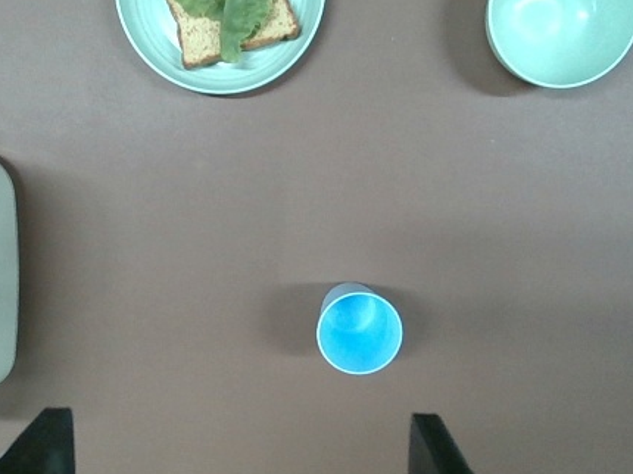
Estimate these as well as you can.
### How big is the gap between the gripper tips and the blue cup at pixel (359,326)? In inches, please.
About 17.1 in.

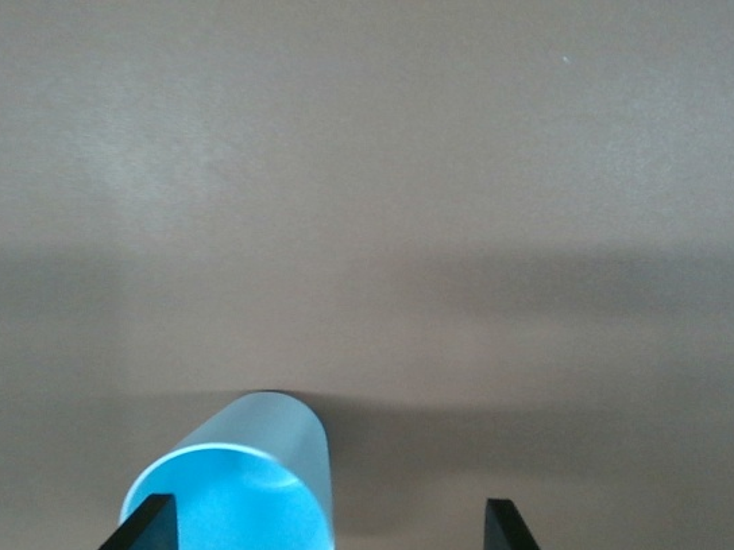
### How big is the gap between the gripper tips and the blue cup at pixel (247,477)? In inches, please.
About 4.5 in.

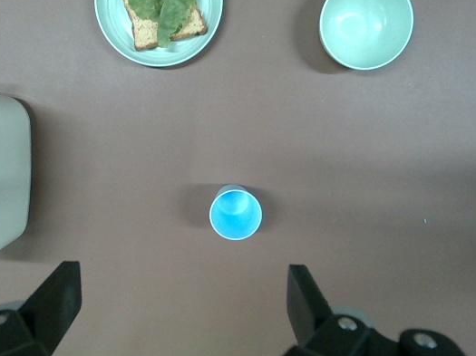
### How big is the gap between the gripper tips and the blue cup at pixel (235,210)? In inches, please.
About 17.1 in.

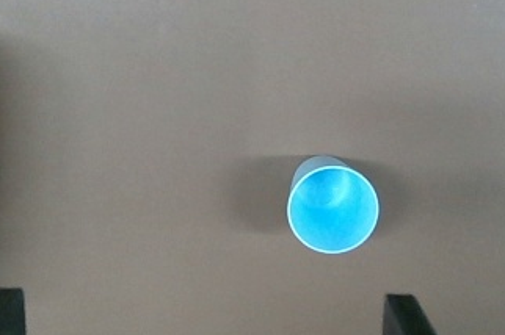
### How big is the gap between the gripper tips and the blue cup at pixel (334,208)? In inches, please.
About 16.9 in.

